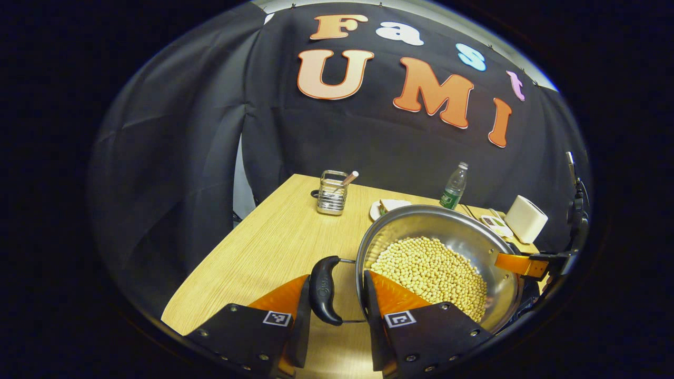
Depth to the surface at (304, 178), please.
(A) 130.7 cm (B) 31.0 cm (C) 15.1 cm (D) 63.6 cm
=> D
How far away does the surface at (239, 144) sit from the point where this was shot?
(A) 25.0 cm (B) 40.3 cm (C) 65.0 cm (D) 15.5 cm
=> C
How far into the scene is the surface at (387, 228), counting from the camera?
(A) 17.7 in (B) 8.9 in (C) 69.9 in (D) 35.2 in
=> B
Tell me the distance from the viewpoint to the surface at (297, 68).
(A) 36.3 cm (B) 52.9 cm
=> B
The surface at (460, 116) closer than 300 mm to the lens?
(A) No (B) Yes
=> A
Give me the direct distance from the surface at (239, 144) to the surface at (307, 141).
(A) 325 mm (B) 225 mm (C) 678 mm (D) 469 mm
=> A
